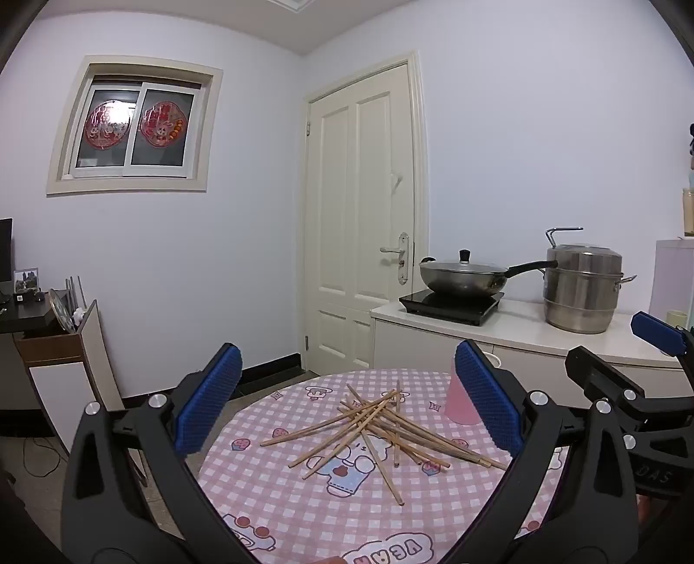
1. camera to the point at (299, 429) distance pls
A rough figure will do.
364 millimeters
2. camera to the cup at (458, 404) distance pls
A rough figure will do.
369 millimeters
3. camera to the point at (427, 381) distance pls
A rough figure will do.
518 millimeters
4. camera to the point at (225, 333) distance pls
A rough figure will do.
1531 millimeters
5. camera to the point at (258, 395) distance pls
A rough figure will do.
1517 millimeters
